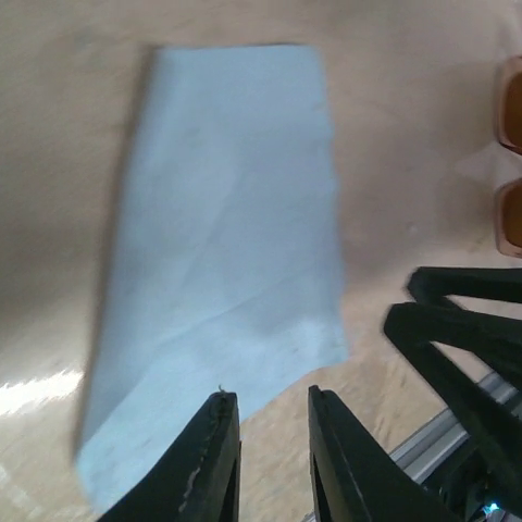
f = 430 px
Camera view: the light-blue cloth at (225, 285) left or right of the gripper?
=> Left.
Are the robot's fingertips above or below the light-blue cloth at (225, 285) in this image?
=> Below.
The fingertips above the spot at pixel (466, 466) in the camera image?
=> Yes.
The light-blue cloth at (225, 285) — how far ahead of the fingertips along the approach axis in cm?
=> ~6.6 centimeters.
